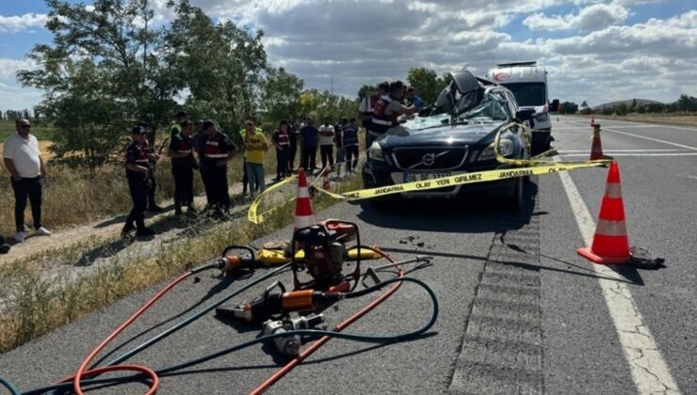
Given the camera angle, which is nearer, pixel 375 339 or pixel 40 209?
pixel 375 339

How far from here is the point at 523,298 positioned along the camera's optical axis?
3.88 meters

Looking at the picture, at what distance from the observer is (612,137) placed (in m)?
22.6

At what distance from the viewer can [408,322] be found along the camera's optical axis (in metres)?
3.52

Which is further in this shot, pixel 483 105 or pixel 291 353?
pixel 483 105

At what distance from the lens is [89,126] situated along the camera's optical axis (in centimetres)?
1742

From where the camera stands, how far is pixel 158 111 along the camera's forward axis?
59.2ft

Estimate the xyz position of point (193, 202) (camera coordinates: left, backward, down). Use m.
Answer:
(3.09, -10.95, 0.10)

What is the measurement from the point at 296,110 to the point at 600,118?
147 ft

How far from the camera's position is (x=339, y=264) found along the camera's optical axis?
161 inches

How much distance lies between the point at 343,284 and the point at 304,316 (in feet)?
1.89

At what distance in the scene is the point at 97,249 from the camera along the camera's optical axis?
7.96 metres

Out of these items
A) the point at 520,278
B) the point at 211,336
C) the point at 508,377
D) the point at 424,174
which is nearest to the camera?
the point at 508,377

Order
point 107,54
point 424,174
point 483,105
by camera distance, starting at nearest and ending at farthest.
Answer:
point 424,174 → point 483,105 → point 107,54

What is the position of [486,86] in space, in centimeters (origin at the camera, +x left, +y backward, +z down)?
(-235, -934, -190)

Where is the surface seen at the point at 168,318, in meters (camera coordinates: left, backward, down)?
(1.27, -3.85, 0.85)

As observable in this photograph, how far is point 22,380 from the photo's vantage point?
118 inches

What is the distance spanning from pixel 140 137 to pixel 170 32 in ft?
40.8

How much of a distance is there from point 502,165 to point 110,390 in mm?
5164

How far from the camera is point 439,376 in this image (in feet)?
9.21

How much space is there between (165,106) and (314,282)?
15589 mm

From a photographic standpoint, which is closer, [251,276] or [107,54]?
[251,276]

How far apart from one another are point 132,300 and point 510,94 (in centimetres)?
745
